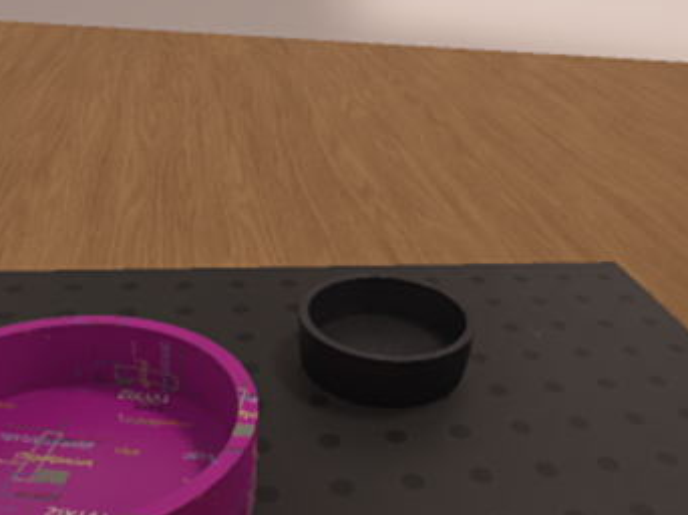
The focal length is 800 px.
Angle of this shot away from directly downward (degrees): 65
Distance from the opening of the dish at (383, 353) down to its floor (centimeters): 1.6
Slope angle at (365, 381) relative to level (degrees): 86
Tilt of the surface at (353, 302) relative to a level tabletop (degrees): 86
